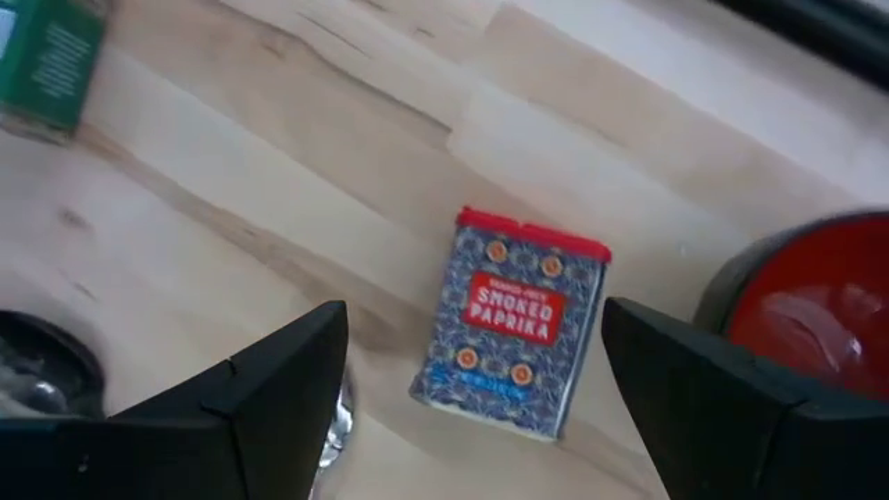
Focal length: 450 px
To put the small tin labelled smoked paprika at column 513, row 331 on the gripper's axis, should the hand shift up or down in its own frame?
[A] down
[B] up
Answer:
A
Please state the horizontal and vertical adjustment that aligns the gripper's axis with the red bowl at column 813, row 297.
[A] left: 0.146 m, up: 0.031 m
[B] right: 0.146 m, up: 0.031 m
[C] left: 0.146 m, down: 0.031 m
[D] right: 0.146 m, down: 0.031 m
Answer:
D
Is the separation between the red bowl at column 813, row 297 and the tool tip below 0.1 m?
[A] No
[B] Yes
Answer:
A
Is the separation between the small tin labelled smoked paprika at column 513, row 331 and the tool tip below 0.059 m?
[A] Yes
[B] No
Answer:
B
